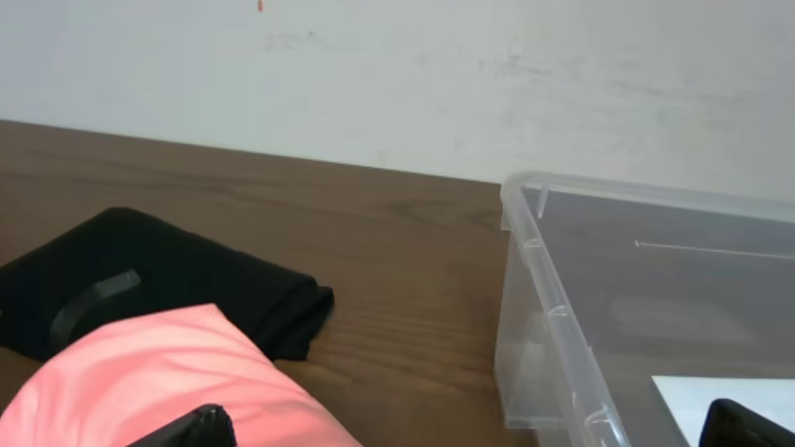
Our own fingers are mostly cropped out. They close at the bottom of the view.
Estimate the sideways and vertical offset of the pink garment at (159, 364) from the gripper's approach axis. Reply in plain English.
Go 14.4 cm left and 7.9 cm down.
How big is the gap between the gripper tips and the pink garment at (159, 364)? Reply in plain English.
20.1 cm.
